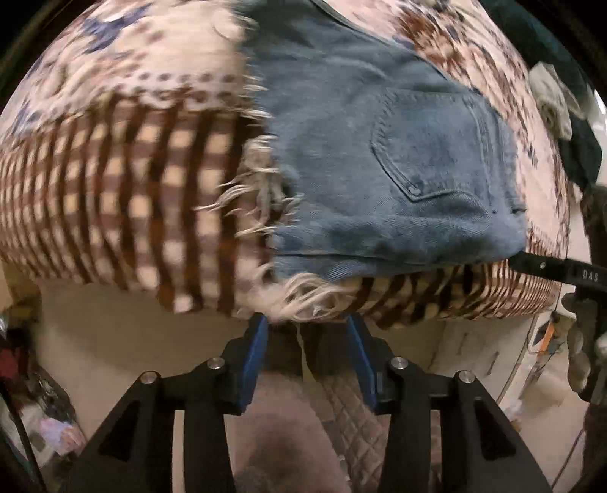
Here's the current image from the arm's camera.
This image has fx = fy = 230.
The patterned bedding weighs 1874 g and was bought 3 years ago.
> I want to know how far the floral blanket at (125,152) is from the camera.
121 mm
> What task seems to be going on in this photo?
Folding denim clothing
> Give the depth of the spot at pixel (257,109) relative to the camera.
139 mm
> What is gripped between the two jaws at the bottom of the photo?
Nothing
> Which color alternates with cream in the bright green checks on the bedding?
Brown
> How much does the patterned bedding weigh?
1874 g
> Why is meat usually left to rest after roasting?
Resting helps the meat keep its juices when it is sliced.
